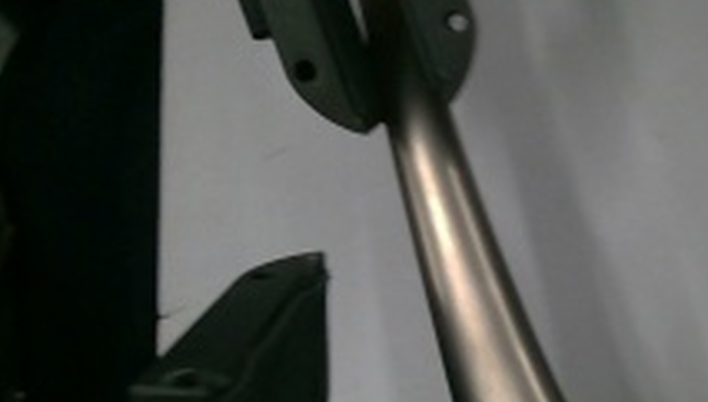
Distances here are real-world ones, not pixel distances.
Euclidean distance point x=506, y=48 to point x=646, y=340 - 0.076 metres.
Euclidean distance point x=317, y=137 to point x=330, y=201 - 0.018 metres.
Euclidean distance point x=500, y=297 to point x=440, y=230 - 0.015 metres.
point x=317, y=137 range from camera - 0.175 metres.
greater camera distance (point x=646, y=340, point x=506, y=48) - Point x=506, y=48.
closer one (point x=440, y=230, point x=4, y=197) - Point x=440, y=230.
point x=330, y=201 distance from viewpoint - 0.165 metres.
